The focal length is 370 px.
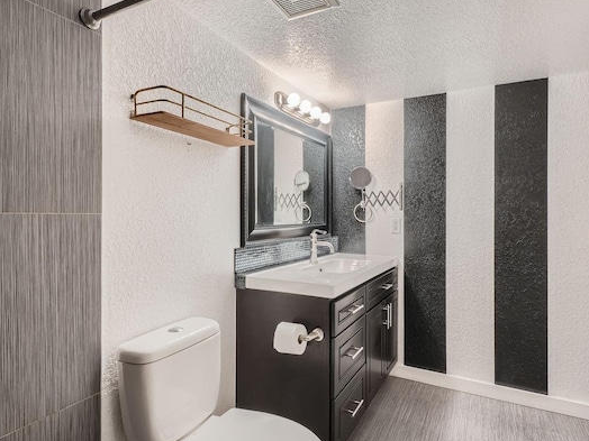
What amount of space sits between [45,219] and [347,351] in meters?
1.48

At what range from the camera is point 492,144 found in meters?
2.52

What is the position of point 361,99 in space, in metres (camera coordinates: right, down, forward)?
(0.53, -0.96, 2.86)

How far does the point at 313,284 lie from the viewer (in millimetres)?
1797

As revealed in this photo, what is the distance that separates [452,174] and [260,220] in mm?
1485

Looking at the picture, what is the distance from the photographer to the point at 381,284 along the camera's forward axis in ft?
8.11

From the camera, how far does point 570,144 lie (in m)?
2.29

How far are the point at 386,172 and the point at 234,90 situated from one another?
1.43 meters

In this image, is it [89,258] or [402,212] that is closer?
[89,258]

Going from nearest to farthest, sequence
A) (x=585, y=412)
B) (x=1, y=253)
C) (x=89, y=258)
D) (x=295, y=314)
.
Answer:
(x=1, y=253) → (x=89, y=258) → (x=295, y=314) → (x=585, y=412)

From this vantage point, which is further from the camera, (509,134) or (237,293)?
(509,134)

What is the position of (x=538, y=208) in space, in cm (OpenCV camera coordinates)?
(165, -8, 239)

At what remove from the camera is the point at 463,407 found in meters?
2.42

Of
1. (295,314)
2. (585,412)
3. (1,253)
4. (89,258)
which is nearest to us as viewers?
(1,253)

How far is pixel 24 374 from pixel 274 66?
77.5 inches

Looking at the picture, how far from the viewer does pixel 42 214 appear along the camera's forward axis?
1.16 m

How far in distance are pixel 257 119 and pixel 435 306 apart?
1.89 meters

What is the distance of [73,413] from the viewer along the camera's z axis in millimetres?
1275

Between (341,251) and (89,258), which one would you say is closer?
(89,258)

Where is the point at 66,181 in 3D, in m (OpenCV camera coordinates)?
(-0.74, -0.13, 1.23)

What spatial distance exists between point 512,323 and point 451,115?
5.09ft

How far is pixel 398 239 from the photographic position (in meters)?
2.87

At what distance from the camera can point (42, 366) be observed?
1.17 meters
